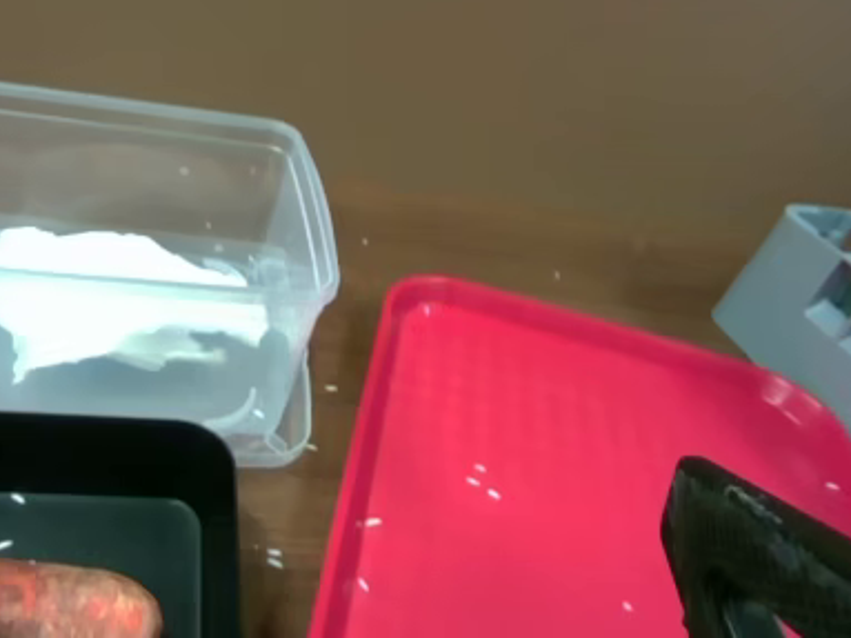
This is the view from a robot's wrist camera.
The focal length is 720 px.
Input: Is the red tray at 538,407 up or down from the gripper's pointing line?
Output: It's down.
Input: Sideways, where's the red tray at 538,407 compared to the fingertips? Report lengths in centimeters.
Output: Approximately 12.8 centimeters to the right.
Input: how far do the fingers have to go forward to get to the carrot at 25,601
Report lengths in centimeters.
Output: Around 9.1 centimeters forward.
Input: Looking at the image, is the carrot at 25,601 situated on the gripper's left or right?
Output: I'd say left.
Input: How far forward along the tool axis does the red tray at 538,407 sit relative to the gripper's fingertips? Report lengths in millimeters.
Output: Roughly 270 millimeters ahead of the tips.
